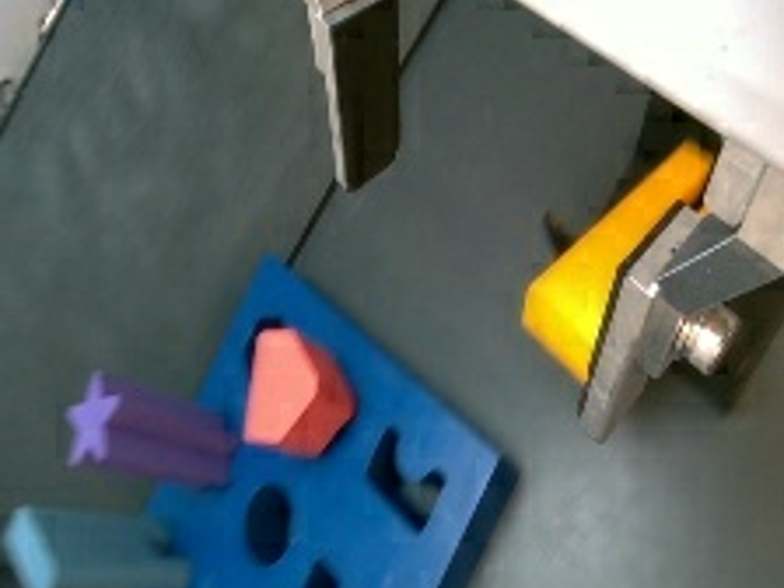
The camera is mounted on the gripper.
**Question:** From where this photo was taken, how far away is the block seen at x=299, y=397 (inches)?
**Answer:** 12.8 inches

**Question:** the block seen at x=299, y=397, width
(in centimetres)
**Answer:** 6.2 centimetres

